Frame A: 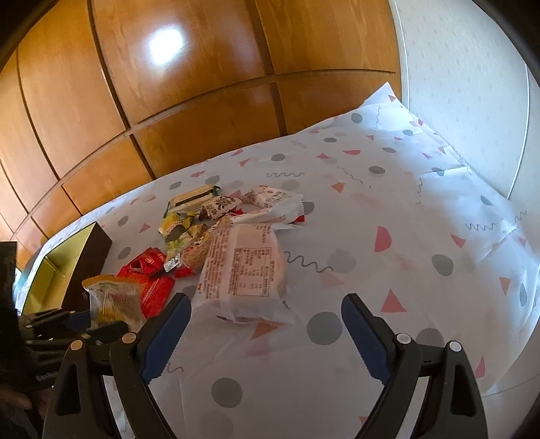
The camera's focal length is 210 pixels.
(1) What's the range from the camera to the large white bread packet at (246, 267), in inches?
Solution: ~6.7 inches
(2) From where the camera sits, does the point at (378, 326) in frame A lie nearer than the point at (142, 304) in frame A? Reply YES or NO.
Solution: YES
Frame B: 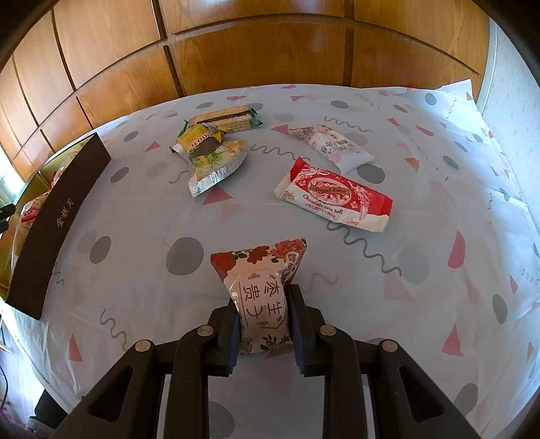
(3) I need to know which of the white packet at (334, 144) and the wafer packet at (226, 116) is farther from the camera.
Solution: the wafer packet
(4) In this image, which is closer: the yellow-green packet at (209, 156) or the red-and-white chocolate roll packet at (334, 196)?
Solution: the red-and-white chocolate roll packet
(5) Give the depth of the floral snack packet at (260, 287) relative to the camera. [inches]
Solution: ~3.8 inches
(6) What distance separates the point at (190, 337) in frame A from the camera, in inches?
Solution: ~7.1 inches
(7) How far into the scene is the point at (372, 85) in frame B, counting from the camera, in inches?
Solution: ~13.0 inches
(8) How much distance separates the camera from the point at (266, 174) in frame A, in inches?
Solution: ~14.7 inches
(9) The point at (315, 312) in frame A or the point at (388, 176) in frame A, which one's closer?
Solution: the point at (315, 312) in frame A
